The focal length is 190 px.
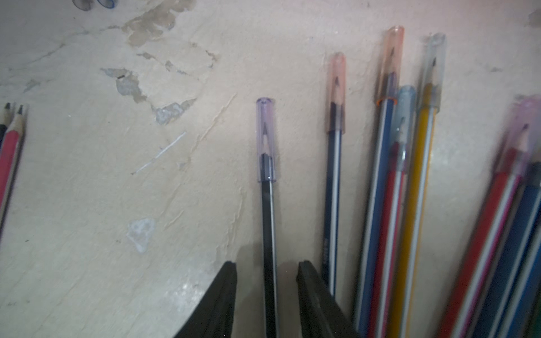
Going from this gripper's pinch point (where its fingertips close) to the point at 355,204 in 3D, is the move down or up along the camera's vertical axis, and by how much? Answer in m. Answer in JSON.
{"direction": "up", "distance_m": 0.032}

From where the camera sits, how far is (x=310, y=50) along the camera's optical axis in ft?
0.416

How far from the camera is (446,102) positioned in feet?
0.373

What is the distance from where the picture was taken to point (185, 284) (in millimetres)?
103

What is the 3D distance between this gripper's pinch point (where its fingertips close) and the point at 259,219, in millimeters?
27

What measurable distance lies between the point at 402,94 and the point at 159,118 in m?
0.149

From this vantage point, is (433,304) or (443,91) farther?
(443,91)

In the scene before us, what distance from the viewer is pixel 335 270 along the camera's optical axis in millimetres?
97

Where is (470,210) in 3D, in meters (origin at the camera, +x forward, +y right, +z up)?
(0.101, 0.108, -0.021)

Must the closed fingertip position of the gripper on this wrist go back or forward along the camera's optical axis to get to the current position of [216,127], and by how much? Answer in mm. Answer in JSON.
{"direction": "forward", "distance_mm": 25}

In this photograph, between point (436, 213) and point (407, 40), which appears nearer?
point (436, 213)

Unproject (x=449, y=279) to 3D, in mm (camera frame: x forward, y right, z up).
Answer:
(95, 91, -52)

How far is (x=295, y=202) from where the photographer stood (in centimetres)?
10.7

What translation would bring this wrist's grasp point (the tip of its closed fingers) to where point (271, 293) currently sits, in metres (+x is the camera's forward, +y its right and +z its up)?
(0.002, 0.002, -0.009)

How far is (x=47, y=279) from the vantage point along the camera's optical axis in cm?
10.8

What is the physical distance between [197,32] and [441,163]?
0.175m

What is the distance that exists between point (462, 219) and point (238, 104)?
0.454 feet

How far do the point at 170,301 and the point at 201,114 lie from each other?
101 mm

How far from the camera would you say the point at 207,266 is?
0.104 meters

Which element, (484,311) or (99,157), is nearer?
(484,311)

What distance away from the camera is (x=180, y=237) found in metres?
0.108

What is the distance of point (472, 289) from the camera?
0.088 metres

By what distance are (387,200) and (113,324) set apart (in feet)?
0.515

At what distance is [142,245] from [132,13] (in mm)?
157

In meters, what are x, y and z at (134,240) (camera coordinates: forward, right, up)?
(0.109, -0.076, -0.039)
